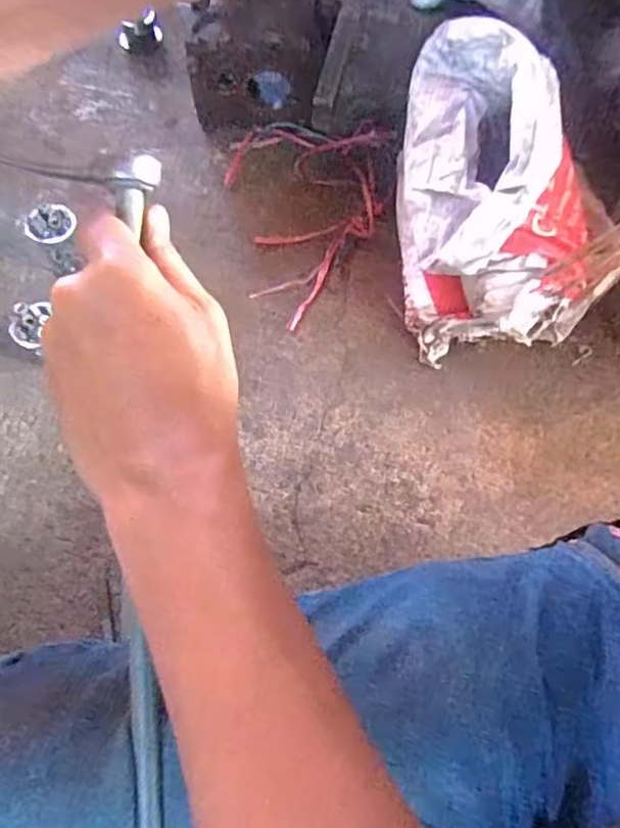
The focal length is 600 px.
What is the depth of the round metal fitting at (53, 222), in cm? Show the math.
Edge pixels: (21, 223), (77, 223)
Actual span ≈ 8.3 cm
Apparent span = 77 - 21 = 56 px
Depth = focal length · actual span / apparent span = 600 · 8.3 / 56 = 88.9 cm
